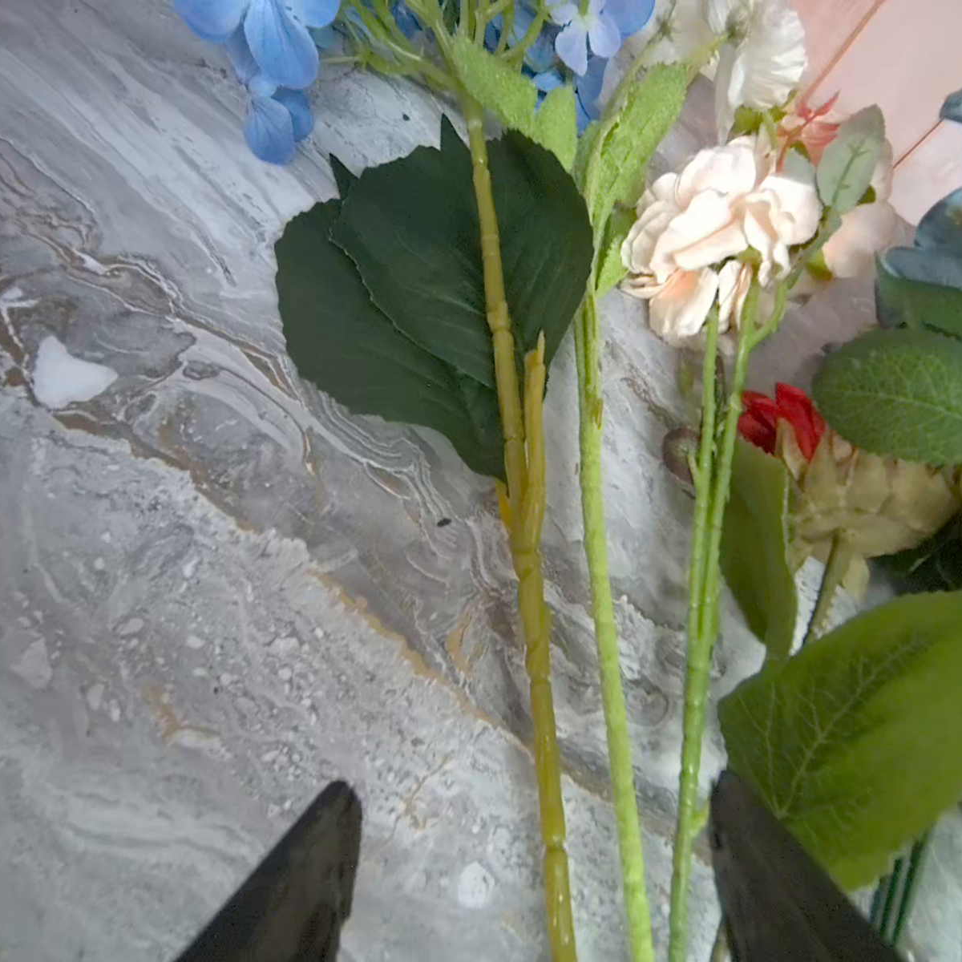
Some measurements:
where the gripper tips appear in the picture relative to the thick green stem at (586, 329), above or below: Below.
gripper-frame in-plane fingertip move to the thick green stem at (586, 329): Right: 2.2 cm; up: 5.2 cm.
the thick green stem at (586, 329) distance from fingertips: 14.4 cm.
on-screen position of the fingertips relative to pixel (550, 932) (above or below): Above.
